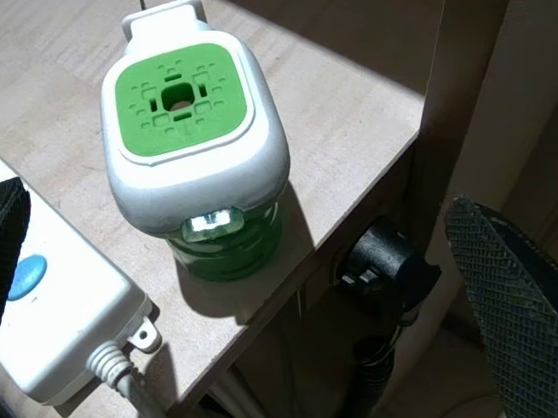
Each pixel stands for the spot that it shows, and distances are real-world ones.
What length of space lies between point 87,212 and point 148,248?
0.119 feet

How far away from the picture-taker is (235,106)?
15.2cm

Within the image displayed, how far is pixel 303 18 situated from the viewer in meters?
0.286

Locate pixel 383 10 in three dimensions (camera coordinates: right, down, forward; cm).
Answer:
(4.9, -9.7, 28.2)

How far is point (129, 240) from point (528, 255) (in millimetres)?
174

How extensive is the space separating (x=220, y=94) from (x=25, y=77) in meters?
0.183

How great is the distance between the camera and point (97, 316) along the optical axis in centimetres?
18.9

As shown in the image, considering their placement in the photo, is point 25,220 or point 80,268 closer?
point 25,220

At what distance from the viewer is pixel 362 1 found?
0.942 ft

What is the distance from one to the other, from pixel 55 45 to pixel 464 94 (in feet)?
0.707

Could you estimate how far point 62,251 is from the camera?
0.200 m

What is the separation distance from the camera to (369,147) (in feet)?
0.808

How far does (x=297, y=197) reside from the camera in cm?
23.9

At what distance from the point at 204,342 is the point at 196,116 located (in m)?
0.099

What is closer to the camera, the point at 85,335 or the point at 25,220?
the point at 25,220

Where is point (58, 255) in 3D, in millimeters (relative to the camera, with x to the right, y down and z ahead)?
(-85, 18, 200)

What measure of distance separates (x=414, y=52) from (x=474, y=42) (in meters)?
0.084

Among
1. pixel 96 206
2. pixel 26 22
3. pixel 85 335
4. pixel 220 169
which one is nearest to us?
pixel 220 169

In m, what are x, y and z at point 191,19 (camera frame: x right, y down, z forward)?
(-0.029, -0.062, 0.180)

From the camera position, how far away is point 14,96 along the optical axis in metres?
0.280

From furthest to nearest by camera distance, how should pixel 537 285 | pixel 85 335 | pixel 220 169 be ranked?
pixel 85 335 > pixel 220 169 > pixel 537 285

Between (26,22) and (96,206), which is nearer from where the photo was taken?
(96,206)

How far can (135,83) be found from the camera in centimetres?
15.9
